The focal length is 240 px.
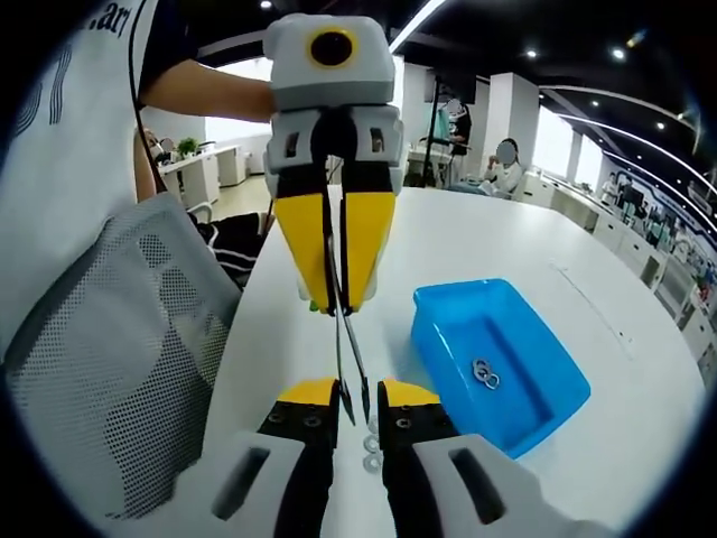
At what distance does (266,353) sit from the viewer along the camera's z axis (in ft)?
0.670

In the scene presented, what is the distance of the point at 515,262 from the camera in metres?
0.373

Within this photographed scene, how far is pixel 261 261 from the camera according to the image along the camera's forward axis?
1.089 ft

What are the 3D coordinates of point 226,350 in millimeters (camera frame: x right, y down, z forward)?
(-132, 75, 200)

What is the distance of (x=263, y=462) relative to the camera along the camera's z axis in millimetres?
45

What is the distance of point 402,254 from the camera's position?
1.204ft

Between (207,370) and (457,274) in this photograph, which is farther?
(457,274)

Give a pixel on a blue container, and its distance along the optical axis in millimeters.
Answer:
(510, 330), 218 millimeters

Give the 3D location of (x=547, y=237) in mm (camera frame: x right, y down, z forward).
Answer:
(528, -105, 511)

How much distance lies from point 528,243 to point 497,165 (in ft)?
6.303

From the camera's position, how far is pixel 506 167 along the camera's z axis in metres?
1.746

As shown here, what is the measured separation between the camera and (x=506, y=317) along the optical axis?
225 mm

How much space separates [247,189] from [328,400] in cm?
381.9

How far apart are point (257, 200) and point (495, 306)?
10.154 ft

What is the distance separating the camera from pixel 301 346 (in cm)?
21.6

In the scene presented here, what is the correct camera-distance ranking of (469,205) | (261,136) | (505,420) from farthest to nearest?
1. (261,136)
2. (469,205)
3. (505,420)

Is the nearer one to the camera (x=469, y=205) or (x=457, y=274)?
(x=457, y=274)

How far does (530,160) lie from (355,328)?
4623 millimetres
